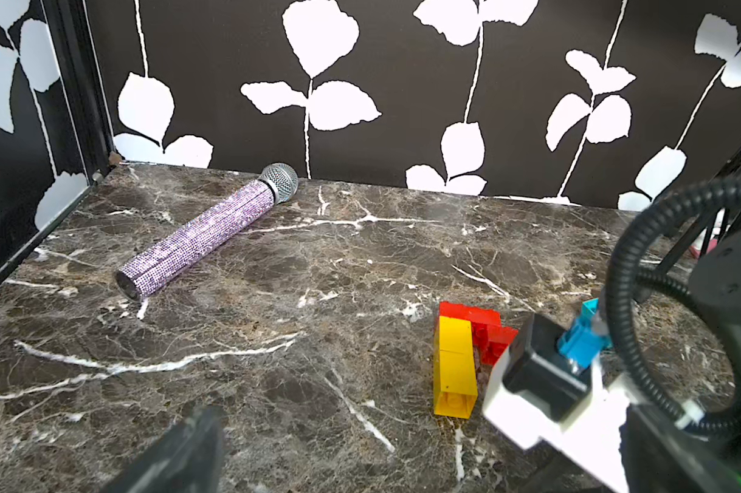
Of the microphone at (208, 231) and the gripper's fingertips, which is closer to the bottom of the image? The gripper's fingertips.
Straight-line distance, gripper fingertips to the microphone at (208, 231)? 16.2 inches.
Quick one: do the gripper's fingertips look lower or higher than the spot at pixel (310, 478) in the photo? Higher.
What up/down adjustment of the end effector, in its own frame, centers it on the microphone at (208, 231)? 5.8 inches down.
